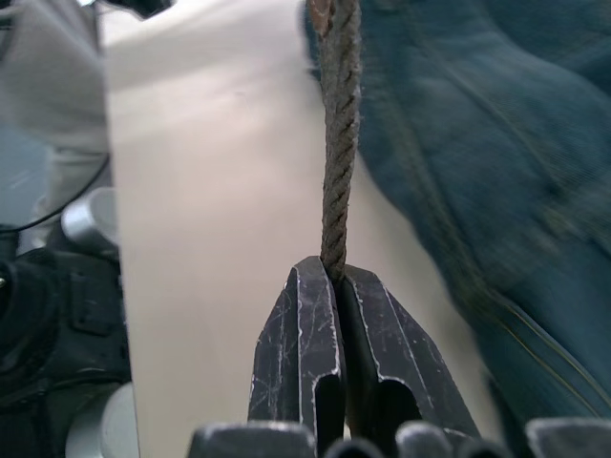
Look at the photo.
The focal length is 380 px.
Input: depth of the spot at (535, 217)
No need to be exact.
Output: 16 centimeters
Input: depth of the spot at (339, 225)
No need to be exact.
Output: 8 centimeters
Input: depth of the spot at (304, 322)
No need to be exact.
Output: 7 centimeters
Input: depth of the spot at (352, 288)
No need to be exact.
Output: 8 centimeters
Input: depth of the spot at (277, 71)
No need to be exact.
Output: 29 centimeters
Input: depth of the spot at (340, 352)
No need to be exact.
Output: 6 centimeters
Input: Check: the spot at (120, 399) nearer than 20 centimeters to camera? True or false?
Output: False
